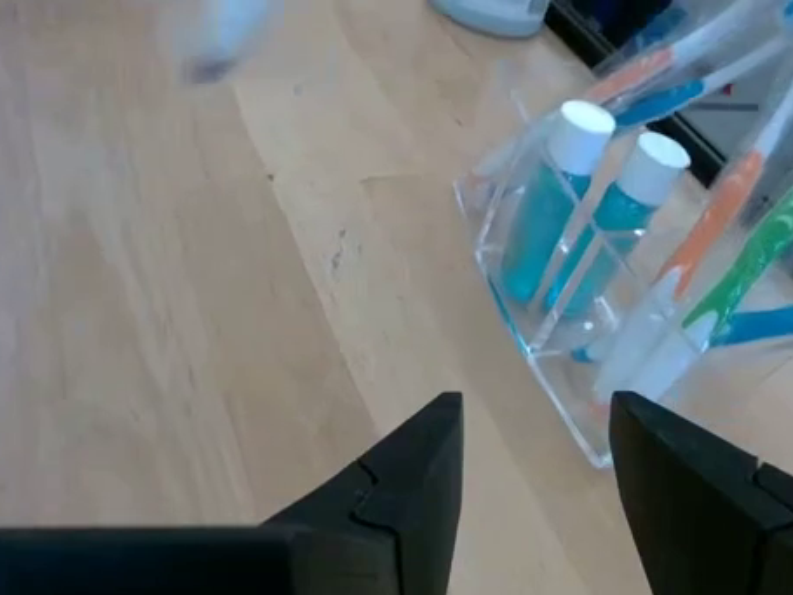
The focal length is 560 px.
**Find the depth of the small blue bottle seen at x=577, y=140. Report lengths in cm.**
Roughly 21.3 centimetres from the viewpoint.

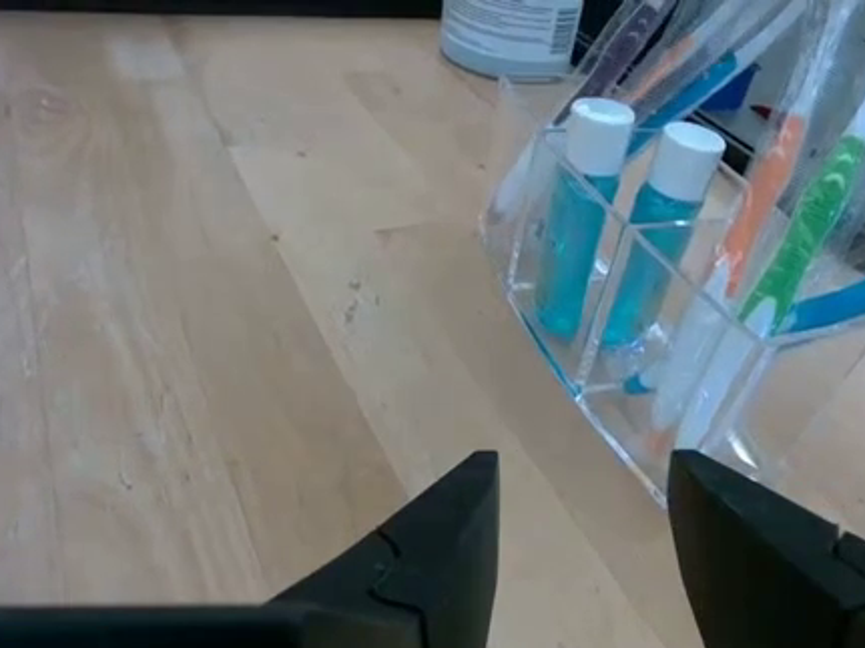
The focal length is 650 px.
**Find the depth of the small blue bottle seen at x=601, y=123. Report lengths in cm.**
Roughly 21.8 centimetres from the viewpoint.

